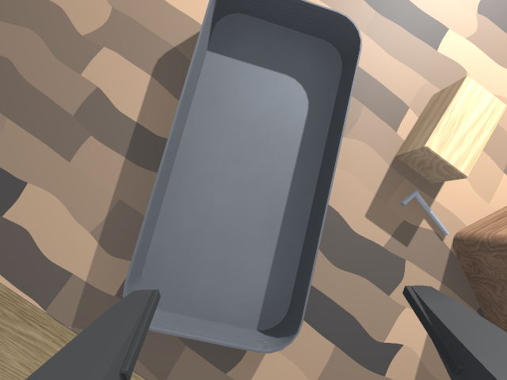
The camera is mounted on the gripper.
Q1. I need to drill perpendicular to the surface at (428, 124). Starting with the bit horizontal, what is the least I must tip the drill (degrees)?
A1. 0 deg.

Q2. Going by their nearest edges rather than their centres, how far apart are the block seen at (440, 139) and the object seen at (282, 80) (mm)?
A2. 71 mm.

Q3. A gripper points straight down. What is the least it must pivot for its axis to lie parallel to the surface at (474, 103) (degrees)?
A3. 90 deg.

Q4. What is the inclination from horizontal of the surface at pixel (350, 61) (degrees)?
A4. 90 deg.

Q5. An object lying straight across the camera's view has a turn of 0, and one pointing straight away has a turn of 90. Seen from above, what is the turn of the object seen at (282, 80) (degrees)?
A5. 76 deg.

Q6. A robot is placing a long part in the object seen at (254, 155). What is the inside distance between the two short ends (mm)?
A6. 287 mm.

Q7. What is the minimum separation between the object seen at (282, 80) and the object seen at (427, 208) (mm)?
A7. 85 mm.

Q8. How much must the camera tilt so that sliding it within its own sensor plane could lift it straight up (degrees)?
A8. 82 deg.

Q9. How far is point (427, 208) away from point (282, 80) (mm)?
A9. 191 mm.

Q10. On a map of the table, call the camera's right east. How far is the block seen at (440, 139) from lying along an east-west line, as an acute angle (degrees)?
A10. 55 deg.

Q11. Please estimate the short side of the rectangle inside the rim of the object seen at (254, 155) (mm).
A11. 133 mm.

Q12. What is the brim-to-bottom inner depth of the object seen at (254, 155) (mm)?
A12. 35 mm.

